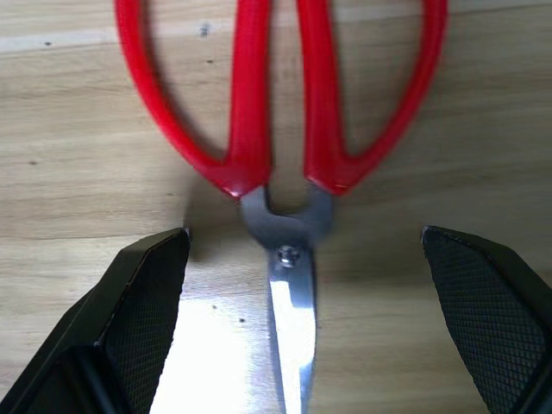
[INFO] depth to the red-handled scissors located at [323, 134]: 98 mm
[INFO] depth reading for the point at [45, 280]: 110 mm
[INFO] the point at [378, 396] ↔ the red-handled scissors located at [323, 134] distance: 88 mm
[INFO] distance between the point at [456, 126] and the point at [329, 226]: 48 mm
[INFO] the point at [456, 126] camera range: 100 mm
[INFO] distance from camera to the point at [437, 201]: 103 mm
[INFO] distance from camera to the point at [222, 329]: 111 mm
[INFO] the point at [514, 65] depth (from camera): 99 mm
